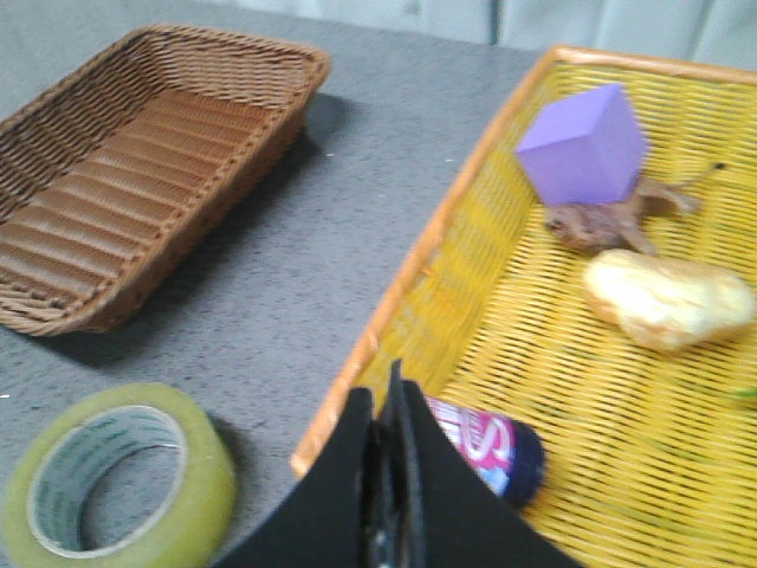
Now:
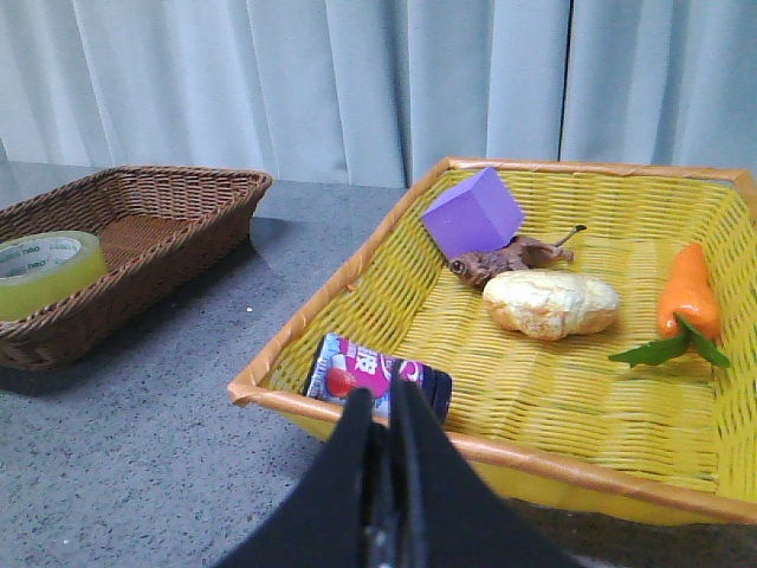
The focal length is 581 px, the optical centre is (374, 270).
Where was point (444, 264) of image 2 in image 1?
[534, 202]
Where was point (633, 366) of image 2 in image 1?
[756, 394]
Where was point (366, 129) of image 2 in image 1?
out of view
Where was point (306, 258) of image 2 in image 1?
[370, 169]
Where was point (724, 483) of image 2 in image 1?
out of view
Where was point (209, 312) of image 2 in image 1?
[265, 254]
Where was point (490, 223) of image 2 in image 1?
[603, 174]
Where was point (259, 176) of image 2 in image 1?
[316, 59]
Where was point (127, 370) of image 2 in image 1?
[184, 335]
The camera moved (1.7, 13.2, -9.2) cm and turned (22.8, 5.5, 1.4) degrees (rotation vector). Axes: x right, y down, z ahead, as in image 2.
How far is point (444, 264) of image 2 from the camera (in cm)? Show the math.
Same point in image 1: (534, 202)
Lens distortion: small
Corrected for the turn = (534, 202) rotated by (-22.8, -5.5, -1.4) degrees = (480, 434)
Disparity in y = 434 − 264 = 170 px
Pixels from centre = 434 − 270 = 164 px
Depth = (focal length × move down − pixels from centre × move ahead) / disparity = (581 × 13.2 − 164 × (-9.2)) / 170 = (7669.2 − (-1508.8)) / 170 = 9178 / 170 = 54.0 cm
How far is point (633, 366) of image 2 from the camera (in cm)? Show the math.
Same point in image 1: (756, 394)
Lens distortion: small
Corrected for the turn = (756, 394) rotated by (-22.8, -5.5, -1.4) degrees = (745, 646)
Disparity in y = 646 − 366 = 280 px
Pixels from centre = 646 − 270 = 376 px
Depth = (focal length × move down − pixels from centre × move ahead) / disparity = (581 × 13.2 − 376 × (-9.2)) / 280 = (7669.2 − (-3459.2)) / 280 = 11128.4 / 280 = 39.7 cm
